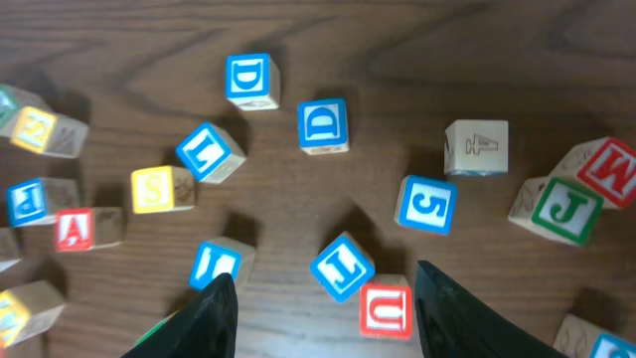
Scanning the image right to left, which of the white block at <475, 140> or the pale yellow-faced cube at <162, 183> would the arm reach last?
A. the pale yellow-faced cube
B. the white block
A
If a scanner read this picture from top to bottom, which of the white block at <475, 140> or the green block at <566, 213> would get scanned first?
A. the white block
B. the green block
A
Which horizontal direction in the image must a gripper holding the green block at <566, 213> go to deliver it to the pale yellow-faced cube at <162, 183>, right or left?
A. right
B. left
B
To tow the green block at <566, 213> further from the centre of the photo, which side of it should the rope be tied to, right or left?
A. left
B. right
B
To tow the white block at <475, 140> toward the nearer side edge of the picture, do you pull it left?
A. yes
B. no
B
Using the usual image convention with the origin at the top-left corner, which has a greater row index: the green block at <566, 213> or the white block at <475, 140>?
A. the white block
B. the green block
B
